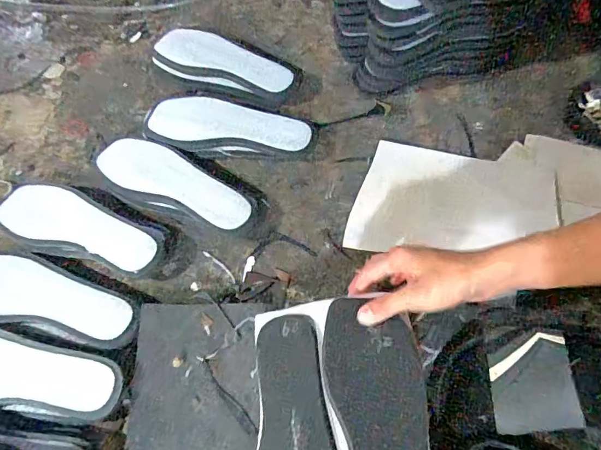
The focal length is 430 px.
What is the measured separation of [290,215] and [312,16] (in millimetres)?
433

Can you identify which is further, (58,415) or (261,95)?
(261,95)

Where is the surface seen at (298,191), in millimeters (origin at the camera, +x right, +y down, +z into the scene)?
(-2, -47, 600)

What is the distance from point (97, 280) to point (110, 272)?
0.055 ft

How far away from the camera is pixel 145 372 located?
0.494 meters

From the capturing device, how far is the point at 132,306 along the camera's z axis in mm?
512

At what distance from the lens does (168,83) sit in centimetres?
67.9

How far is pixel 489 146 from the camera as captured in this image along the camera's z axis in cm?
64.4

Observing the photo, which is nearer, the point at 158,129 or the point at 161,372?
the point at 161,372

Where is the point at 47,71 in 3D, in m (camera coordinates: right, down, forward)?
(-0.423, -0.257, 0.718)

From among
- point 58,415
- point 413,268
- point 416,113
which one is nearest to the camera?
point 413,268

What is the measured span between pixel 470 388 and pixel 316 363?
0.165 m

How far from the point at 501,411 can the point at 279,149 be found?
41.7cm

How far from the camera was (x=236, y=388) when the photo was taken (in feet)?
1.605

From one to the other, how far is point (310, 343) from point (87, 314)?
0.897 feet

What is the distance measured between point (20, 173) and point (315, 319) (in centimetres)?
49.7

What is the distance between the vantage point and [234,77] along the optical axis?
664 millimetres

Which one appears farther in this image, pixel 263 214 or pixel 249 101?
pixel 249 101

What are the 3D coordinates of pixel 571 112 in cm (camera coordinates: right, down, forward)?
(40.2, -16.6, 63.6)

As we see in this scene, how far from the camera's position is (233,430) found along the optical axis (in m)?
0.473

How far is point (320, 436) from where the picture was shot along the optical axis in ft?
1.325

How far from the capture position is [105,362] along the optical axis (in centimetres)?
48.7

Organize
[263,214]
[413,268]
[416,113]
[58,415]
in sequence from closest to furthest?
[413,268]
[58,415]
[263,214]
[416,113]
